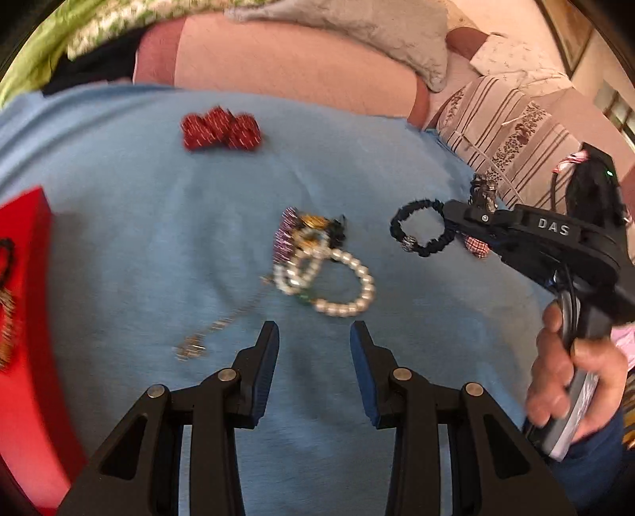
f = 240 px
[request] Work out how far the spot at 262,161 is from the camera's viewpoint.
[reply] 9.9 inches
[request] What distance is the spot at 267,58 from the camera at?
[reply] 14.1 inches
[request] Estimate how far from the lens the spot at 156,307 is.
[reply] 5.1 inches
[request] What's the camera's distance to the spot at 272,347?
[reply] 3.9 inches
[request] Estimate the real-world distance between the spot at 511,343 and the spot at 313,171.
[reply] 13.6 inches
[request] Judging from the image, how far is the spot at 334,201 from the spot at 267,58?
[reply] 15.4 inches
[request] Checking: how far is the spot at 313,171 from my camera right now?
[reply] 10.9 inches
